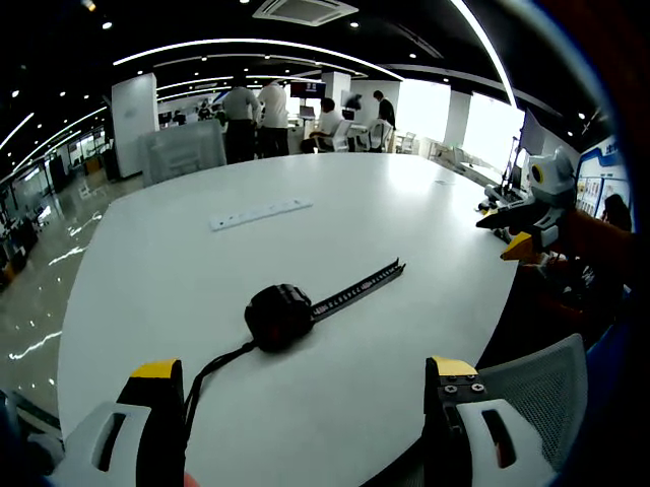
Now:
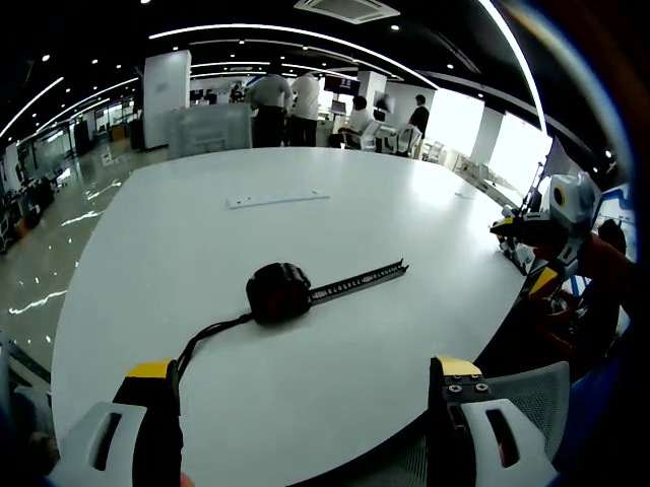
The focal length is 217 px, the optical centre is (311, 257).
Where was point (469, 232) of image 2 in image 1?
[456, 219]
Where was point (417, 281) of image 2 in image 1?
[416, 278]
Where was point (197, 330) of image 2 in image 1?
[202, 366]
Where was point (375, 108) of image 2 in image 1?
[343, 107]
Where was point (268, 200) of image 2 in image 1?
[251, 217]
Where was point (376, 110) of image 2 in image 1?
[344, 109]
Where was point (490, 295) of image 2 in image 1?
[488, 280]
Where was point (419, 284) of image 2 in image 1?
[418, 281]
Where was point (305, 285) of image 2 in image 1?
[306, 304]
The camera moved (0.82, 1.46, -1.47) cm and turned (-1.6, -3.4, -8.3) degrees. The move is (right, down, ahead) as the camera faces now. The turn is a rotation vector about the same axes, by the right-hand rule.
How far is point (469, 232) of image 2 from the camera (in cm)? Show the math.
In image 1: (456, 219)
Lens distortion: too large to triangulate
Depth ≈ 60.7 cm
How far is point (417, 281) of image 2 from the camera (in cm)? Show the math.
In image 1: (416, 278)
Lens distortion: too large to triangulate
Depth ≈ 39.7 cm
